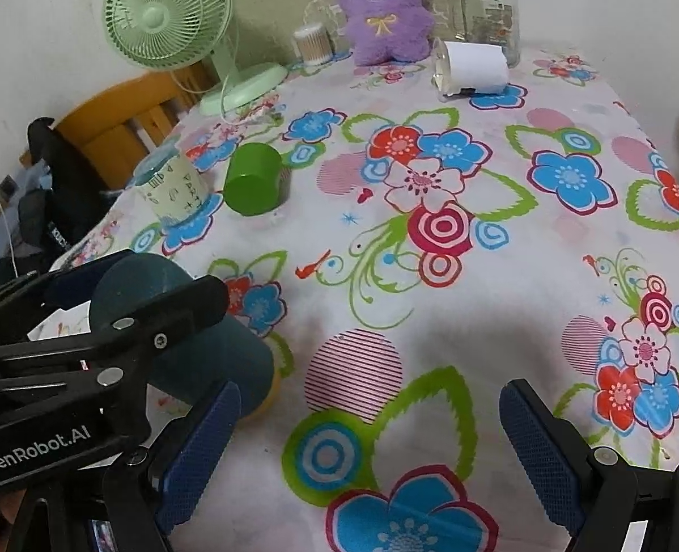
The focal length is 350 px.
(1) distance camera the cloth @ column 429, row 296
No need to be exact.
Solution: 212mm.
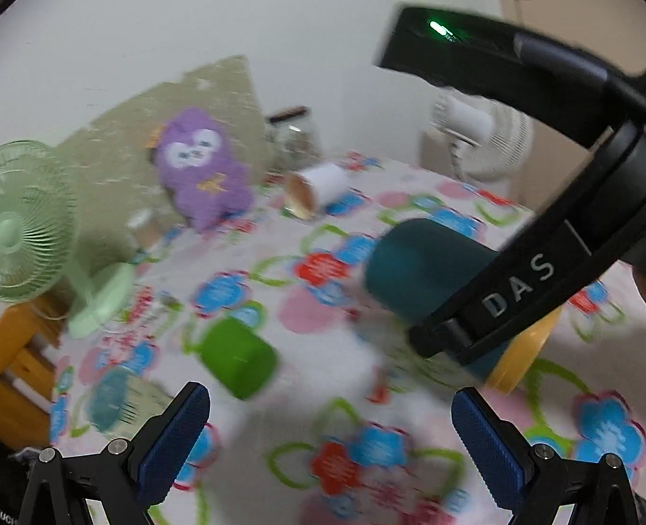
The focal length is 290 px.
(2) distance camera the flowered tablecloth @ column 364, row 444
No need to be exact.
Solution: 165mm.
